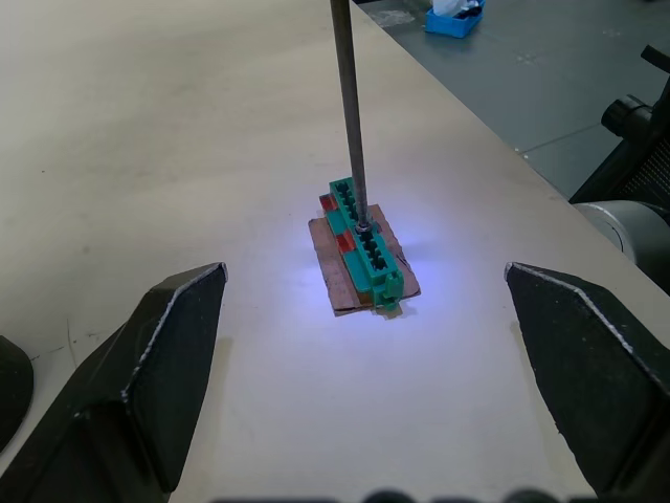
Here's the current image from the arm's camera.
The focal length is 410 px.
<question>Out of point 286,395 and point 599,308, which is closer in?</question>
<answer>Point 599,308.</answer>
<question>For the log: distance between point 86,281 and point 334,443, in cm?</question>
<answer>10.2 cm.</answer>
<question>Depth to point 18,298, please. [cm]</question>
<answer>14.0 cm.</answer>
